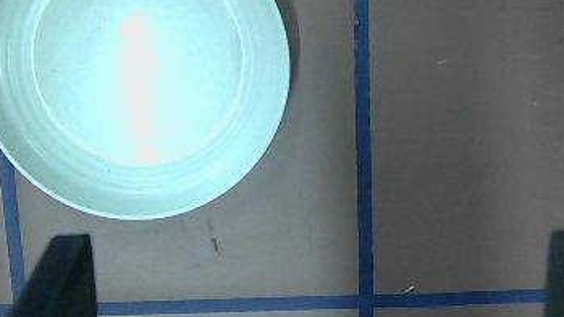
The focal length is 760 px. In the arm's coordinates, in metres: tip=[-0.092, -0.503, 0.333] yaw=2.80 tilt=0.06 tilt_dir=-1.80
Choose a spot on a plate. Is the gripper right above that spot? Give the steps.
Plate: pixel (131, 67)
Going straight down, the gripper lands at: (298, 49)
Offset right in the image ≈ -0.107 m
Offset up in the image ≈ -0.009 m
Image right, in the arm's axes = (cos(yaw), sin(yaw)) = (cos(2.80), sin(2.80)) = (-0.942, 0.335)
Image up, in the arm's axes = (-sin(yaw), cos(yaw)) = (-0.335, -0.942)
Move = offset right × image right + offset up × image up = -0.107 × (-0.942, 0.335) + (-0.009) × (-0.335, -0.942) = (0.104, -0.027) m
New position = tip + move = (-0.092, -0.503) + (0.104, -0.027) = (0.012, -0.530) m
Length of the move = √(0.104² + (-0.027)²) = 0.107 m
Lined up (within 0.02 m)? 0.107 ≥ 0.02, so no
